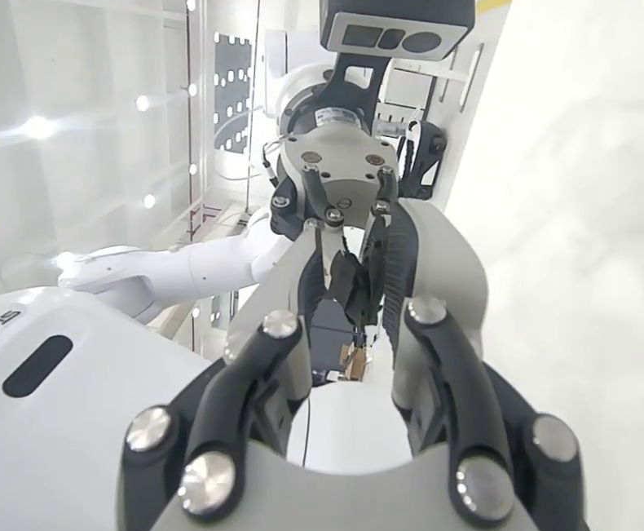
What's the z-distance of point column 627, row 134 from the camera? Approximately 27.4 cm
What distance is point column 472, row 11 from the camera at? Approximately 14.2 cm
Can you tell me whether point column 100, row 500 or point column 19, row 161 is closer to the camera? Point column 100, row 500
depth of point column 489, row 91 Approximately 55.7 cm
